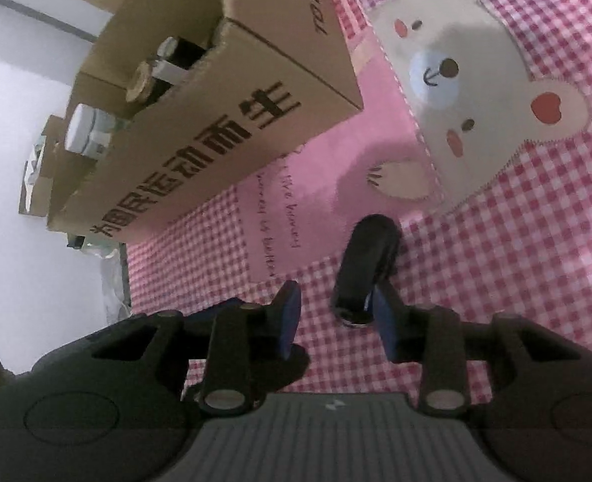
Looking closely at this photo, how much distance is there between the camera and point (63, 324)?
1.573 meters

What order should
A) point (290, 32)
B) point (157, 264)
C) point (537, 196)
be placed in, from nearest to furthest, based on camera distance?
point (537, 196), point (290, 32), point (157, 264)

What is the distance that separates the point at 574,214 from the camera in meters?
0.141

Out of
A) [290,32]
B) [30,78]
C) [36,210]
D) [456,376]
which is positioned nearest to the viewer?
[456,376]

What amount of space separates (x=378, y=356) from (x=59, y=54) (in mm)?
1758

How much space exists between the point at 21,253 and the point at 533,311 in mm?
2003

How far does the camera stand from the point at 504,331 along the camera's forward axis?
0.246 ft

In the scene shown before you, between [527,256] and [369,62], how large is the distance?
16.8 centimetres

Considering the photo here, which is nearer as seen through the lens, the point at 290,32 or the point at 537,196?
the point at 537,196

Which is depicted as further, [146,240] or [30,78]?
[30,78]

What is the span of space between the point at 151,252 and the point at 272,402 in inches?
14.85

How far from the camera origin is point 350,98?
8.75 inches

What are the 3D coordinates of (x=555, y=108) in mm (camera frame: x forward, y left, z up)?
(148, -132, 66)

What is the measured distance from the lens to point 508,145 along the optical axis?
0.166 metres

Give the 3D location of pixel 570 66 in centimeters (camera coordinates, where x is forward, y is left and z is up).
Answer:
(14.2, -14.5, 9.1)

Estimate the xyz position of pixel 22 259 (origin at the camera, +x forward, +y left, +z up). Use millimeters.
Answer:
(1483, 1371, -129)

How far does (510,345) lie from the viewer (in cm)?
6.9

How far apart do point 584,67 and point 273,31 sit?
0.170 meters

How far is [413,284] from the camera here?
0.643ft

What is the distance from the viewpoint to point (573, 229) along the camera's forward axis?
14.0 centimetres

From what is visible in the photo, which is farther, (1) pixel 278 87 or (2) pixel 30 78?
(2) pixel 30 78

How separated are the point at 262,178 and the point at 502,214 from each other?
0.601ft

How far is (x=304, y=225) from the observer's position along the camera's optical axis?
0.841 ft
